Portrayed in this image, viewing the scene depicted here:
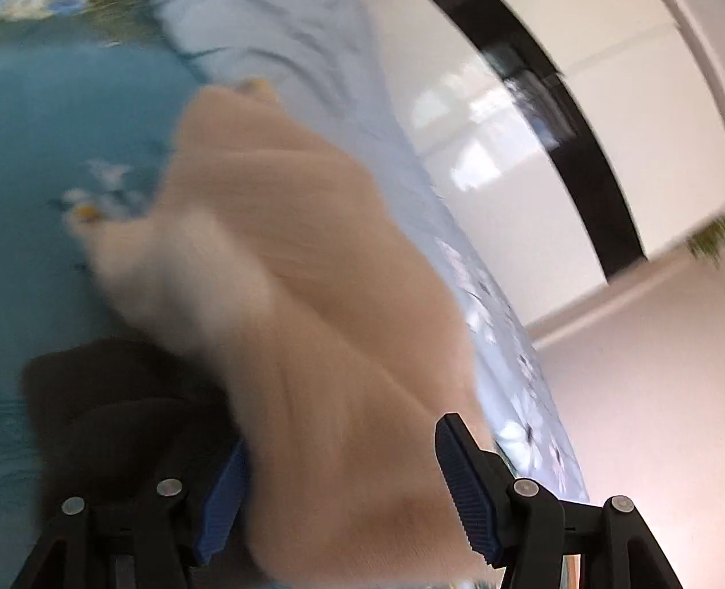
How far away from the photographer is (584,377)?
7.973ft

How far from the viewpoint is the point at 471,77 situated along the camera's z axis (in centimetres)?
124.0

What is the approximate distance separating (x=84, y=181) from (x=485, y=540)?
0.29m

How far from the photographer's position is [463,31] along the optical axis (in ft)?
3.75

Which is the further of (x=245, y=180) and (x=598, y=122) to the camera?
(x=598, y=122)

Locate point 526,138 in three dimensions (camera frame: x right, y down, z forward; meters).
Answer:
(0.718, -0.684, 1.314)

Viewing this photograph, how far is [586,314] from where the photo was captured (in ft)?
9.40

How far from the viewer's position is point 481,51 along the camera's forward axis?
1.18 meters

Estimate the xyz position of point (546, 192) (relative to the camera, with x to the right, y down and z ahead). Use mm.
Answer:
(835, -464, 1401)

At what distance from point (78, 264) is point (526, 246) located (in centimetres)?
167.2

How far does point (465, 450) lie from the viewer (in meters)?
0.10

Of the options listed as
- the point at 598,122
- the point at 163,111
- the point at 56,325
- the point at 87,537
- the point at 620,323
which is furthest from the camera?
the point at 620,323

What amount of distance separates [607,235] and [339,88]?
1517mm

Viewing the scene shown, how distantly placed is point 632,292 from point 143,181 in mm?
3573

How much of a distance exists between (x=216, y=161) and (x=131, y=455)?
16.7 centimetres

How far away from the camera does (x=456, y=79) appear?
1.26 meters

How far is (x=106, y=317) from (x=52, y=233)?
0.07 meters

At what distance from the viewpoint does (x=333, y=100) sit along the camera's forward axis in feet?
1.70

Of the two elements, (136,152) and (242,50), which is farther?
(242,50)

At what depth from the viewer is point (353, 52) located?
60.8 centimetres

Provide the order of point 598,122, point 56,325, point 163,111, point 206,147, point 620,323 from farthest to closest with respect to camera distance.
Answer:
point 620,323 → point 598,122 → point 163,111 → point 206,147 → point 56,325

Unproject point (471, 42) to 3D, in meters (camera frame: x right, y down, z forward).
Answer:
(0.475, -1.065, 1.162)

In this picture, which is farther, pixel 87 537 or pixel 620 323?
pixel 620 323
